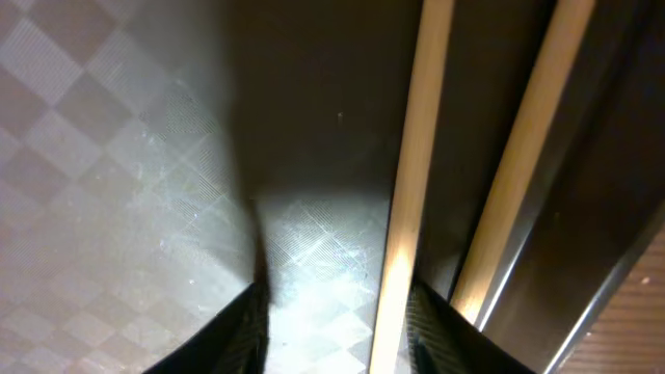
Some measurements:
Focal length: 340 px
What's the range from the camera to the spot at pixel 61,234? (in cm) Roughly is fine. 9 cm
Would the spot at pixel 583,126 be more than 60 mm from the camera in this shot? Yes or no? Yes
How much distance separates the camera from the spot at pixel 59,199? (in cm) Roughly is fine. 8 cm
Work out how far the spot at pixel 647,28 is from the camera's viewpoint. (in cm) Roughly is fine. 6 cm
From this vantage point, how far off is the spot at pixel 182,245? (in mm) 88 mm
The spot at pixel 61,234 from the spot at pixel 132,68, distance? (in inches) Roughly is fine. 2 in
